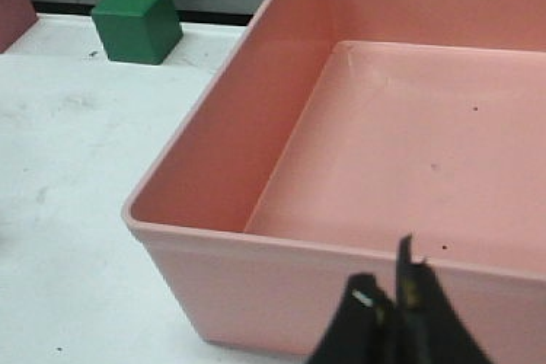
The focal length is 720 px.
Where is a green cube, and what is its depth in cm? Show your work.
Position in the image: (137, 22)
Opposite edges: (95, 24), (179, 24)
Apparent span = 179 − 95 = 84 px
Actual span ≈ 6.8 cm
Depth = focal length × actual span / apparent span = 720 × 6.8 / 84 = 58.3 cm
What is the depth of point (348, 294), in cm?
10.4
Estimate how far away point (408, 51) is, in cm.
59.7
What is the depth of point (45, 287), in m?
0.44
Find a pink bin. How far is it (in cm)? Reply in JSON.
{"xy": [434, 85], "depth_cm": 56.0}
